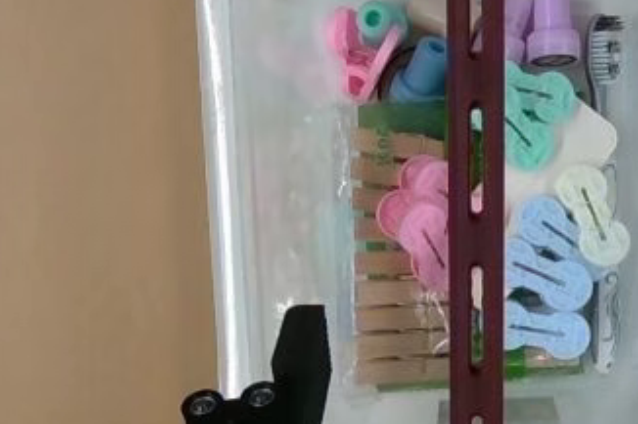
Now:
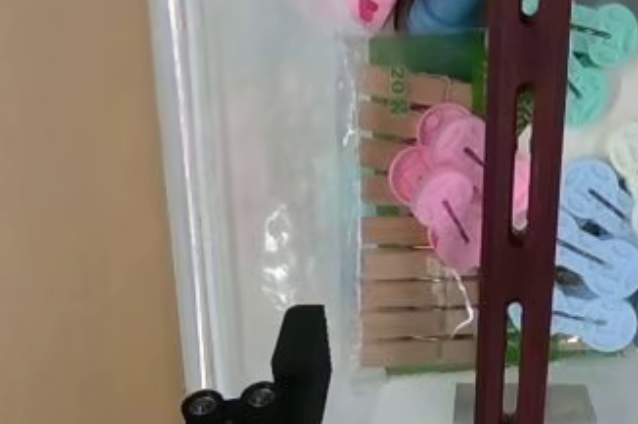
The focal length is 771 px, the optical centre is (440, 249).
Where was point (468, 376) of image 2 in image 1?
[448, 387]
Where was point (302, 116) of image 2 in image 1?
[303, 170]
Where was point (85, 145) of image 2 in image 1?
[111, 213]
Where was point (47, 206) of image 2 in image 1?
[75, 268]
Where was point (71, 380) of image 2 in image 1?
out of view
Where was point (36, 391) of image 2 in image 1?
out of view
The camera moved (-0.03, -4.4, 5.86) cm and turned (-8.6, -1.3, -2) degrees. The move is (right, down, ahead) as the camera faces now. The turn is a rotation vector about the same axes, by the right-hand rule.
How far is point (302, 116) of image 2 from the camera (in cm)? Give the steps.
Match in image 1: (303, 170)
Lens distortion: small
Without the rotation = (303, 170) rotated by (8.6, 1.3, 2) degrees = (322, 46)
Disparity in y = 46 - 116 = -70 px
Pixels from centre = 46 - 249 = -203 px
Depth = (focal length × move down - pixels from centre × move ahead) / disparity = (771 × (-4.4) - (-203) × 5.86) / (-70) = (-3392.4 - (-1189.58)) / (-70) = -2202.82 / (-70) = 31.5 cm
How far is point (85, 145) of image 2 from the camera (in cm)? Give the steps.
Match in image 1: (111, 213)
Lens distortion: small
Without the rotation = (111, 213) rotated by (8.6, 1.3, 2) degrees = (129, 85)
Disparity in y = 85 - 145 = -60 px
Pixels from centre = 85 - 249 = -164 px
Depth = (focal length × move down - pixels from centre × move ahead) / disparity = (771 × (-4.4) - (-164) × 5.86) / (-60) = (-3392.4 - (-961.04)) / (-60) = -2431.36 / (-60) = 40.5 cm
